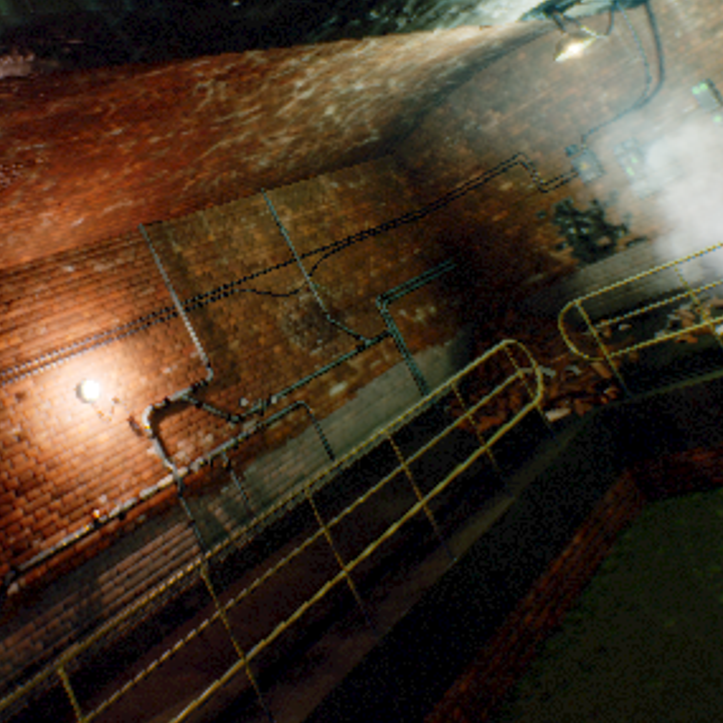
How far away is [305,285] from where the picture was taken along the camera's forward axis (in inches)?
442

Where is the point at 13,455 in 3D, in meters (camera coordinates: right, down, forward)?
(-3.36, 0.87, 7.66)

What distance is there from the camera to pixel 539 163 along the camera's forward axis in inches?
487

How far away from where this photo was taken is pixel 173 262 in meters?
9.69

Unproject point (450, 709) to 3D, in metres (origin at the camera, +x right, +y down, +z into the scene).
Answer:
(0.65, 2.79, 7.60)

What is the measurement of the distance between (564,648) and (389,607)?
218 cm

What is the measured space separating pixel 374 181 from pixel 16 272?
6599mm

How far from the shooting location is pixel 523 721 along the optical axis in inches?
323

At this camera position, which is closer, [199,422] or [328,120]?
[199,422]

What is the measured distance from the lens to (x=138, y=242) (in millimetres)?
9389

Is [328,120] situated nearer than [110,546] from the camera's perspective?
No

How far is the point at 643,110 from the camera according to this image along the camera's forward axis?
37.0ft

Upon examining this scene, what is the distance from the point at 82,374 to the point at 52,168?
246cm

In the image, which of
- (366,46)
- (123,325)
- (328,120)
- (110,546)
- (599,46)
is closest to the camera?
(366,46)

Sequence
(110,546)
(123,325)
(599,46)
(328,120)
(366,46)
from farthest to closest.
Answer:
1. (599,46)
2. (328,120)
3. (123,325)
4. (110,546)
5. (366,46)

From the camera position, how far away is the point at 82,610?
778cm

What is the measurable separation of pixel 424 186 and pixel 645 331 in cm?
401

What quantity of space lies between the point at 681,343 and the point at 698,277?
111 cm

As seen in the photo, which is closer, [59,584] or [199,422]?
[59,584]

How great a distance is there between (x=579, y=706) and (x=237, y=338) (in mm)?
5103

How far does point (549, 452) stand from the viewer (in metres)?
10.0

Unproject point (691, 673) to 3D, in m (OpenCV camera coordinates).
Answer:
(3.48, 3.25, 10.37)

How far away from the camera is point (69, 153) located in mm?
6647
